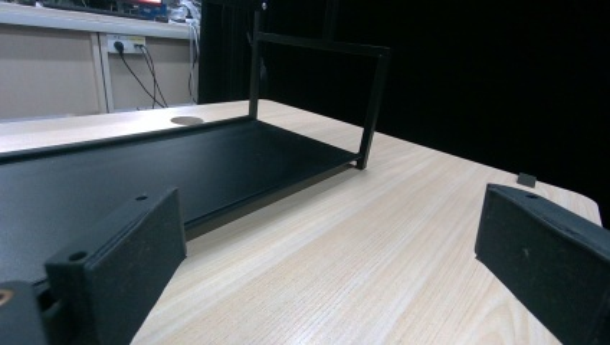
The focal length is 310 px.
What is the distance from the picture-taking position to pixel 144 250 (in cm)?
7.4

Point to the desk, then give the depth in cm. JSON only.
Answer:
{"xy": [374, 237], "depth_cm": 25.7}

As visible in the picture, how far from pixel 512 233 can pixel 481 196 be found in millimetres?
314

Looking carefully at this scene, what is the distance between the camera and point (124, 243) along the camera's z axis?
0.218ft

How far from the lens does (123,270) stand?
66 mm

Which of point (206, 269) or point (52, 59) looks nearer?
point (206, 269)

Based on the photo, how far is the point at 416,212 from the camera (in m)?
0.306

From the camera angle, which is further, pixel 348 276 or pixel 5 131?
pixel 5 131

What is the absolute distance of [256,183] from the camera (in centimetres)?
30.1

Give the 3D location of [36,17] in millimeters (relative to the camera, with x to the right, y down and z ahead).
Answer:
(-1029, -595, 1192)

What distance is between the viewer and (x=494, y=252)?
8.7cm

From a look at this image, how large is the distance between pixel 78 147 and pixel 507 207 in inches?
14.81

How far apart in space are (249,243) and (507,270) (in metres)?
0.180

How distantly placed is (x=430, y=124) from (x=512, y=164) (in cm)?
28.5

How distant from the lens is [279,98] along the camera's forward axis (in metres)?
1.494

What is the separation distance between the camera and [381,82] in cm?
35.4

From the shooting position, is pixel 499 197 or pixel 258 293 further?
pixel 258 293

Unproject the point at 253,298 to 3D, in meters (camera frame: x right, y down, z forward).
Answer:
(-0.031, 0.075, 0.186)
